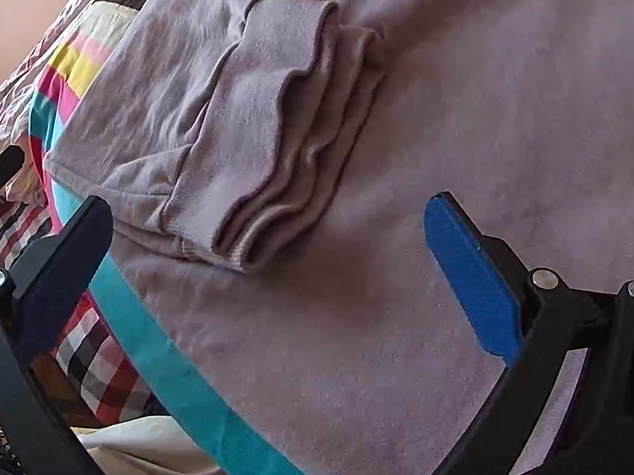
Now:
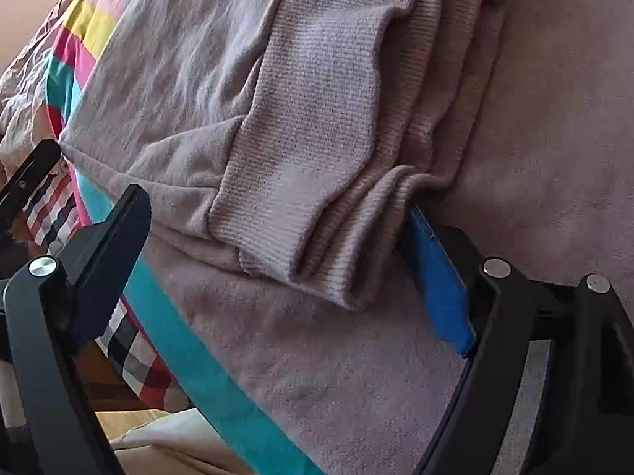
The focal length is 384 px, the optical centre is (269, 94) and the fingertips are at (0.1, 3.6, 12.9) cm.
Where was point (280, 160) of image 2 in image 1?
[215, 175]
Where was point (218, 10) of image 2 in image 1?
[182, 65]
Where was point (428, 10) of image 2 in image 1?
[321, 72]
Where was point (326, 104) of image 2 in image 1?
[247, 136]
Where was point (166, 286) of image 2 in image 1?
[125, 273]
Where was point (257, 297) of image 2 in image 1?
[191, 275]
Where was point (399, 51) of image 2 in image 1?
[298, 100]
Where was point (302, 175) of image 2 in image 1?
[228, 185]
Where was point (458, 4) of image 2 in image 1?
[344, 68]
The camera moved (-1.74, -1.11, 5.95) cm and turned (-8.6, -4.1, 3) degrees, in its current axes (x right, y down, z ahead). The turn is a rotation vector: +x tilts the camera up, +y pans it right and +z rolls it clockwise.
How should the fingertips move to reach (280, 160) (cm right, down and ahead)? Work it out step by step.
In image 1: (215, 175)
Lens distortion: small
With the camera's turn undone = (215, 175) rotated by (8.6, 4.1, -3) degrees = (246, 118)
Disparity in y = 118 - 160 = -42 px
Pixels from centre = 118 - 94 = 24 px
Depth = (focal length * move down - pixels from centre * move ahead) / disparity = (384 * (-1.11) - 24 * 5.95) / (-42) = (-426.24 - 142.8) / (-42) = -569.04 / (-42) = 13.5 cm
Right of the camera = (x - centre x) * depth / focal length = (280 - 269) * 13.5 / 384 = 0.4 cm
Down from the camera = (y - centre y) * depth / focal length = (160 - 94) * 13.5 / 384 = 2.3 cm
Offset = (right, down, depth) - fingertips = (0.4, 2.3, 13.5) - (0.1, 3.6, 12.9) = (0.3, -1.3, 0.6) cm
Between the fingers? maybe
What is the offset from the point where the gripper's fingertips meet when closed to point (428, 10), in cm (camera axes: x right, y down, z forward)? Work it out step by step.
In image 1: (321, 72)
Lens distortion: too large to triangulate
Estimated depth: about 12.0 cm
Right of the camera: about 5.4 cm
Down from the camera: about -2.9 cm
Offset = (right, down, depth) - fingertips = (5.4, -2.9, 12.0) - (0.1, 3.6, 12.9) = (5.3, -6.5, -0.9) cm
Between the fingers? no
